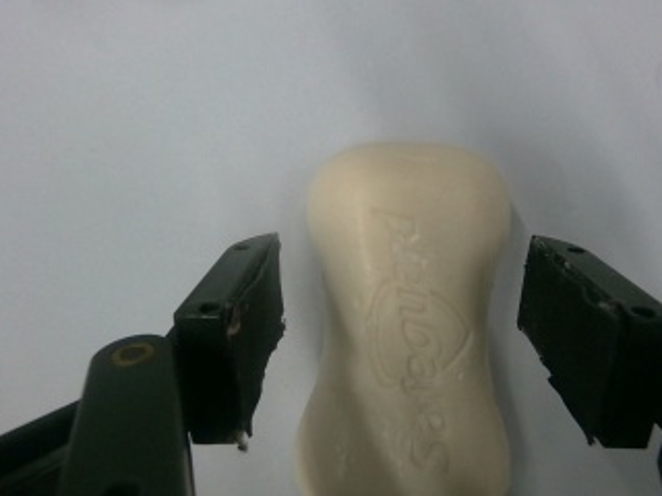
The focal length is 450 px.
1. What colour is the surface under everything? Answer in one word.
White
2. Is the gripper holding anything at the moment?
No, its jaws are open with a gap on each side of the object between them.
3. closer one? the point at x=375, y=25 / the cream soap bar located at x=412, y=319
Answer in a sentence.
Of the cream soap bar located at x=412, y=319 and the point at x=375, y=25, the one nearer the lens is the cream soap bar located at x=412, y=319.
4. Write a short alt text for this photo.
A cream bar of soap with embossed lettering lies between the dark jaws of a gripper.
